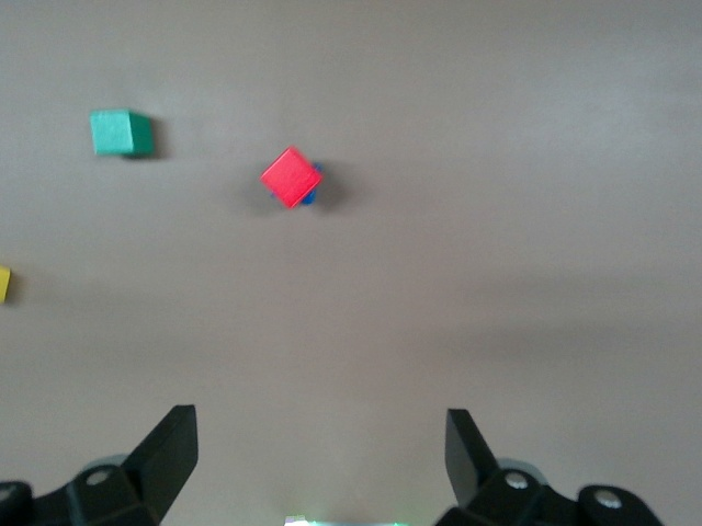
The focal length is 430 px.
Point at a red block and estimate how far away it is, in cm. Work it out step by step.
Location: (291, 178)
Endpoints: (274, 194), (307, 161)
Size in pixels = sqrt((307 - 274)^2 + (194 - 161)^2) = 47 px
Actual size ≈ 5.1 cm
Depth = focal length * actual size / size in pixels = 430 * 5.1 / 47 = 46.7 cm
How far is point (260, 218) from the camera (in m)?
0.571
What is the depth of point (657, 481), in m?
0.636
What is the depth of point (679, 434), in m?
0.621
